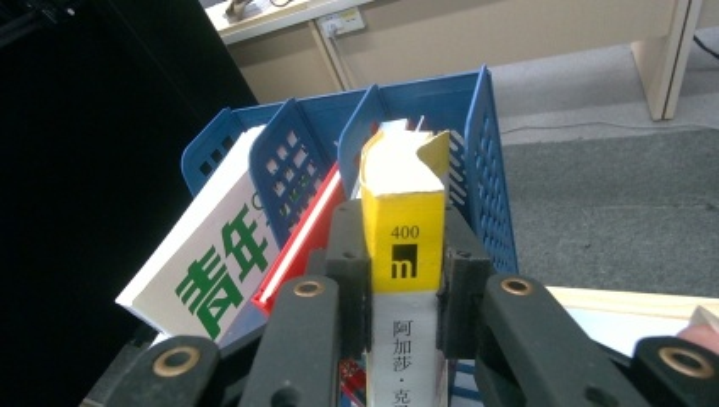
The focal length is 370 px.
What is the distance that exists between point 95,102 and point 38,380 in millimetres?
899

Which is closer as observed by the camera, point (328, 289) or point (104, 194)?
point (328, 289)

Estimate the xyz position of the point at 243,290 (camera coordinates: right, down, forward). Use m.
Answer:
(-0.089, 0.066, 0.284)

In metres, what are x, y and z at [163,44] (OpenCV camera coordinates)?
(-0.674, -0.555, 1.263)

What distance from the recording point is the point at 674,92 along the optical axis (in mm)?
1250

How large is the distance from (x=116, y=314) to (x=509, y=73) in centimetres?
205.0

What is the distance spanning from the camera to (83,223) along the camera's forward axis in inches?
47.68

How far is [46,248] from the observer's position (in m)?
1.13

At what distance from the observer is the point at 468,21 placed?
50.76 inches

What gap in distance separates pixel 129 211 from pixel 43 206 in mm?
258

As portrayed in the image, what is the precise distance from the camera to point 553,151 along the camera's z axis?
1.41 meters

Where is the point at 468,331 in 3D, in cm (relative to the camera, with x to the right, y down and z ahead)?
(2.5, 2.8, 8.2)

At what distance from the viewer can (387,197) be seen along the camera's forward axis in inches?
3.04

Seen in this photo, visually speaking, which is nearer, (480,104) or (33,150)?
(480,104)

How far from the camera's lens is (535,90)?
5.618ft

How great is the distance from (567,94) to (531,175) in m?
0.52

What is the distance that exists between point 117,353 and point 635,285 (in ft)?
5.64

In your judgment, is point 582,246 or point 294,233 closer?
point 294,233

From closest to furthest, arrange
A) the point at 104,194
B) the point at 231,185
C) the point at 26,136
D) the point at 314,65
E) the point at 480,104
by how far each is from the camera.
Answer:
1. the point at 480,104
2. the point at 231,185
3. the point at 26,136
4. the point at 104,194
5. the point at 314,65

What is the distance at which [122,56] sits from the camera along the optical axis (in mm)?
1260

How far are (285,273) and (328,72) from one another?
155.3 centimetres

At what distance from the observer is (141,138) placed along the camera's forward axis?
4.416ft

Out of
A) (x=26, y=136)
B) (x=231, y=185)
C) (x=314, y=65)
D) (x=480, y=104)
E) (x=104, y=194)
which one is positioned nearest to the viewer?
(x=480, y=104)
